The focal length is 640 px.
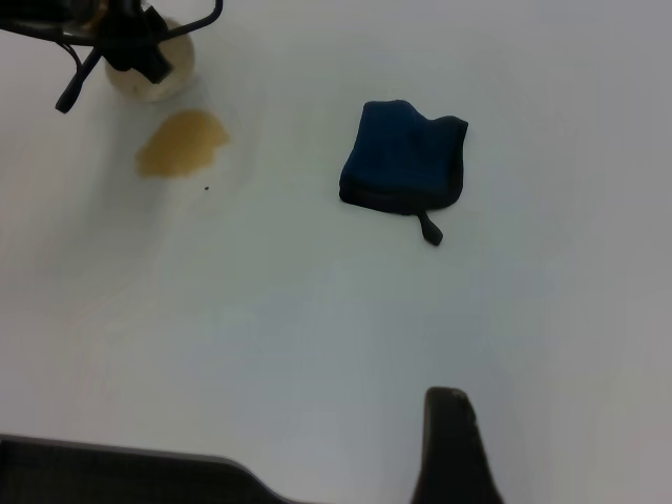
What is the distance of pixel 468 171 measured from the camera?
1.955ft

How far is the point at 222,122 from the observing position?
632 mm

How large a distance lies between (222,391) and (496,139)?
348 millimetres

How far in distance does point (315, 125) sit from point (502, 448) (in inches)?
13.55

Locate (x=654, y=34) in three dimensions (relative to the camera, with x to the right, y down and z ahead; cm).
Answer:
(34.9, -24.1, 69.2)

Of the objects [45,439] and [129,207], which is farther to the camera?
[129,207]

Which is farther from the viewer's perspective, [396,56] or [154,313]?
[396,56]

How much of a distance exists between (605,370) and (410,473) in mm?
172

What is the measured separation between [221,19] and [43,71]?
0.196 m

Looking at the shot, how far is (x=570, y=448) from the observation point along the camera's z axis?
0.462m

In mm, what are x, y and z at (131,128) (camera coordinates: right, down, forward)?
(-194, -126, 629)

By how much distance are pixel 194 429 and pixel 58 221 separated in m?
0.236

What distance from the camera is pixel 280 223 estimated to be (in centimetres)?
56.8

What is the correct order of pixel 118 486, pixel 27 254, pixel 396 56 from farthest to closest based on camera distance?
1. pixel 396 56
2. pixel 27 254
3. pixel 118 486

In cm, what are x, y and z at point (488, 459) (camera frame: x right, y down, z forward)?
(11.3, 14.4, 45.8)

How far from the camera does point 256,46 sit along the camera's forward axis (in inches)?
27.14

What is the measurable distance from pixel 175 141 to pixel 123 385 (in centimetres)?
24.7

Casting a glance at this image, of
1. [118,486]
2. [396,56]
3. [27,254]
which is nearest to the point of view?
[118,486]

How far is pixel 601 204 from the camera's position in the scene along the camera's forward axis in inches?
22.59

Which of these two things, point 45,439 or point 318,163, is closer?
point 45,439

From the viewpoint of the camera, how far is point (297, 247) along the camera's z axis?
1.819ft

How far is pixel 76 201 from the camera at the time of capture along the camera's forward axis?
1.914 ft

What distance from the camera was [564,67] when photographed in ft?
2.185
